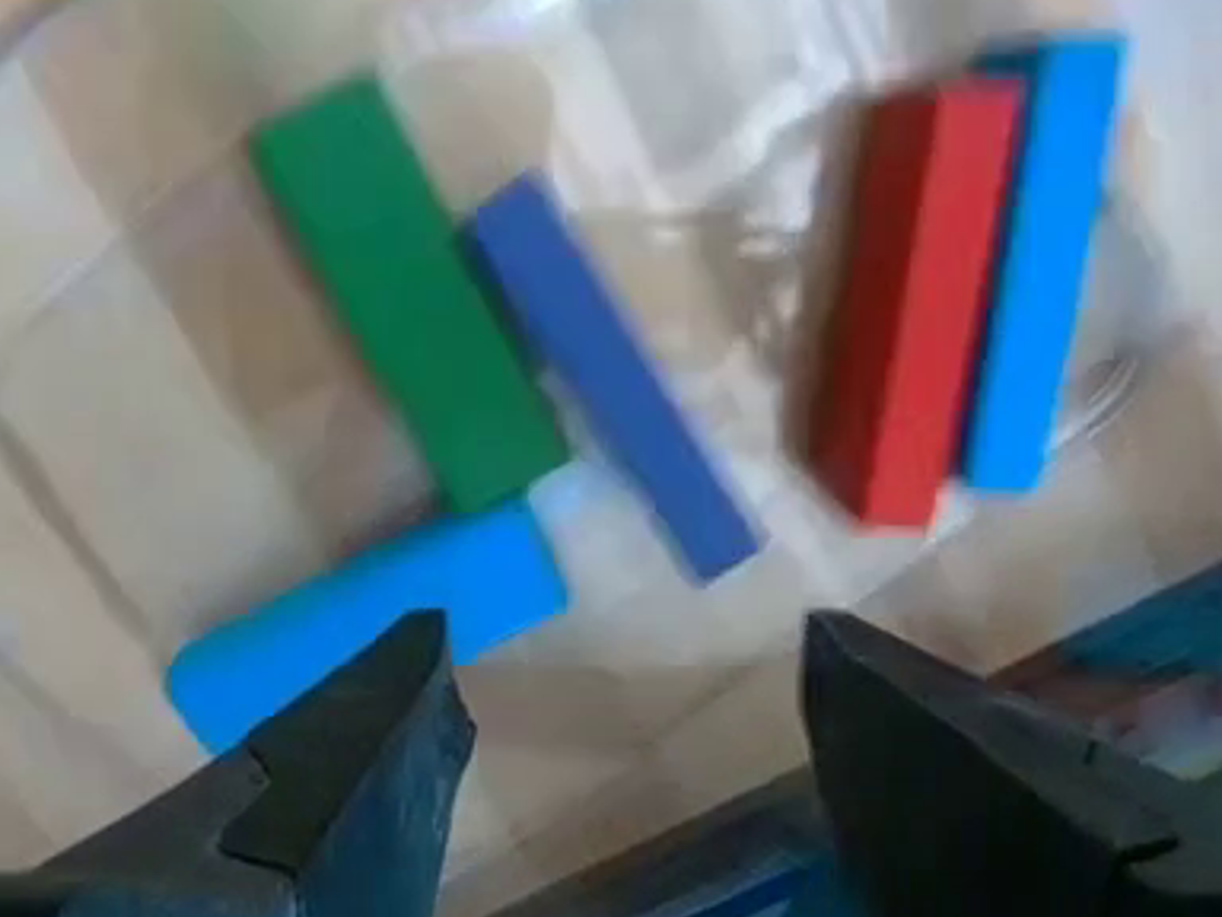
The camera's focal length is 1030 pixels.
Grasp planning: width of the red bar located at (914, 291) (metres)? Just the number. 0.025
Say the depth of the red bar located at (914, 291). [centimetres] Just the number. 16.7
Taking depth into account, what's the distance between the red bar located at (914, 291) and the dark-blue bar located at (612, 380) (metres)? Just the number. 0.051
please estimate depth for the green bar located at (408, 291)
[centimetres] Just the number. 16.7
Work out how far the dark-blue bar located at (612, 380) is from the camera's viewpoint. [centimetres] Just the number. 16.8
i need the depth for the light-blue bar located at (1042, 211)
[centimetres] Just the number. 16.4
